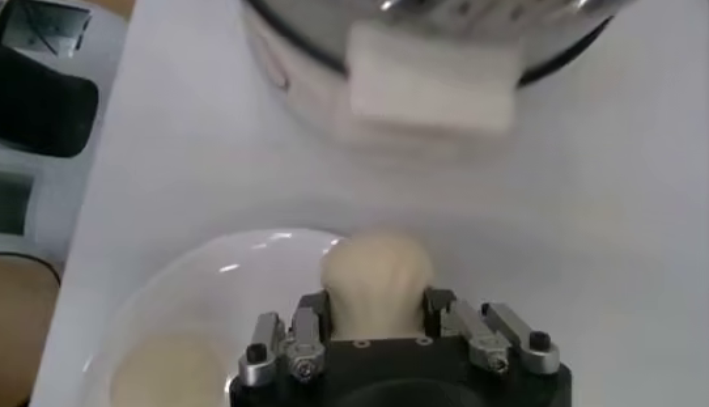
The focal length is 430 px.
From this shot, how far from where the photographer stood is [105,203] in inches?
14.61

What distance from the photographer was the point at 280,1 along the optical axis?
0.238 m

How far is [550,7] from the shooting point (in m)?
0.196

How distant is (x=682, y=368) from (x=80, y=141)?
1028mm

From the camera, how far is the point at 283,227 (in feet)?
1.264

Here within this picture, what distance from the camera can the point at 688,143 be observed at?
0.448m

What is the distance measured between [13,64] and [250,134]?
0.661 m

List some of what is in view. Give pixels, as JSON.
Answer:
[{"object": "held baozi", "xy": [376, 280]}]

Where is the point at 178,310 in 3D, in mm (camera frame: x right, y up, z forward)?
(-142, -87, 348)

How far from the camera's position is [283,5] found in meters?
0.240

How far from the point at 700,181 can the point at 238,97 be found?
47.5 cm

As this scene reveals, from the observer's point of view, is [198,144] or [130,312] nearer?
[130,312]

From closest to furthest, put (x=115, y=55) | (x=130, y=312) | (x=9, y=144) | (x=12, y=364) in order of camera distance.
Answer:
(x=130, y=312) < (x=9, y=144) < (x=115, y=55) < (x=12, y=364)

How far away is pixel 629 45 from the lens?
1.512 ft

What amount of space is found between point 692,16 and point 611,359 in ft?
1.260

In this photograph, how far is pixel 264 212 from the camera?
0.386 metres

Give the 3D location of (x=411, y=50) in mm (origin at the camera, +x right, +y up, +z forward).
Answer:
(28, 75, 211)

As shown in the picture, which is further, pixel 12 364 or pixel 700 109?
pixel 12 364
